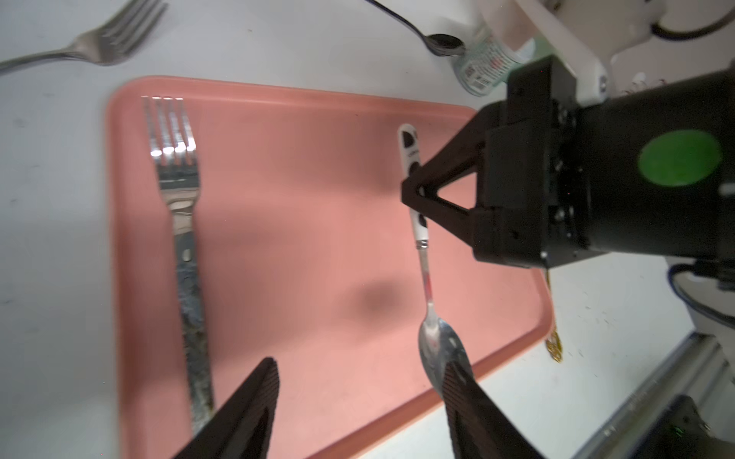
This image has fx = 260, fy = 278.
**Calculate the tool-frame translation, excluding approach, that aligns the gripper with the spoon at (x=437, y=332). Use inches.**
1.8 inches right, 1.6 inches down

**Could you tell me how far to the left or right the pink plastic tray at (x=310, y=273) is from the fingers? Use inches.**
1.6 inches left

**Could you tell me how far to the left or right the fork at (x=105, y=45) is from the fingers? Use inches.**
7.3 inches left

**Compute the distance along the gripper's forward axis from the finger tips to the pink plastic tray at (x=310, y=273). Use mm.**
101 millimetres

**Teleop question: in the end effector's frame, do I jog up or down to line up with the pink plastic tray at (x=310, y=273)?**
down

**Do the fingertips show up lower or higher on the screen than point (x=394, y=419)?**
higher

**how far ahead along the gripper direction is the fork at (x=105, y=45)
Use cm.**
15.8 centimetres

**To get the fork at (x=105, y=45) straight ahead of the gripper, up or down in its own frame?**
up

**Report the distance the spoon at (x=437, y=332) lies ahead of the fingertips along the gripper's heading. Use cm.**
5.2 centimetres

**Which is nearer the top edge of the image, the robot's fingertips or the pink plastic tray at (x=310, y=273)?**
the pink plastic tray at (x=310, y=273)

